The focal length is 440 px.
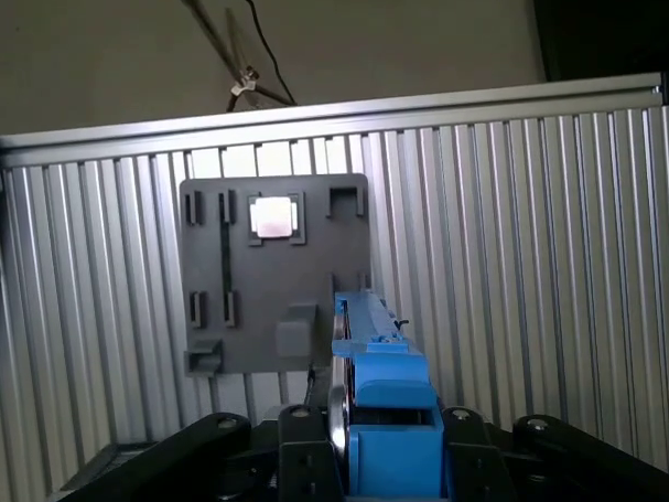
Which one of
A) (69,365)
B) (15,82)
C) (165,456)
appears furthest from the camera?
(15,82)

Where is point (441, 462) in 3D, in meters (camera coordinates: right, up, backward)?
(0.026, -0.051, -0.104)

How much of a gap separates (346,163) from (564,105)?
0.849 ft

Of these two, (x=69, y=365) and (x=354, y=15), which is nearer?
(x=69, y=365)

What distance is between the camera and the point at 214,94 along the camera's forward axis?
4.164 ft

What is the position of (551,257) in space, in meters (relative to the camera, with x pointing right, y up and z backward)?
(0.245, -0.007, -0.492)

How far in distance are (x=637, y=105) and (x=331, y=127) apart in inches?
13.87

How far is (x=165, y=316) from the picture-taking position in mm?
480

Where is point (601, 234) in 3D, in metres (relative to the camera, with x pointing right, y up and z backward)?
(0.304, 0.019, -0.495)

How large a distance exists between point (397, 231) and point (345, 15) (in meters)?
1.038

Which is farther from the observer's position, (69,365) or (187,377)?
(69,365)

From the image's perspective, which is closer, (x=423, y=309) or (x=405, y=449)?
(x=405, y=449)

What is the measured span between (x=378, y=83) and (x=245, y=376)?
1038 millimetres

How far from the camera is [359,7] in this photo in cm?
128.1

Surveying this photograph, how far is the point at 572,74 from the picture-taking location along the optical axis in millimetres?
1196

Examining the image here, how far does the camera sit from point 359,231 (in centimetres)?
47.9

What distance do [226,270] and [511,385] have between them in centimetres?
34.3

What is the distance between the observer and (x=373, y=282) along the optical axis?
478 mm

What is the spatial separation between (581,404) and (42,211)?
643 mm

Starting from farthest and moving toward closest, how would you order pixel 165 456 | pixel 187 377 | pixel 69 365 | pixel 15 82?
pixel 15 82, pixel 69 365, pixel 187 377, pixel 165 456

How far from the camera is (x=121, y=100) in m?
1.268

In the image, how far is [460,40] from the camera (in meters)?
1.289

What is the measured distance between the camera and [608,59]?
119.2cm
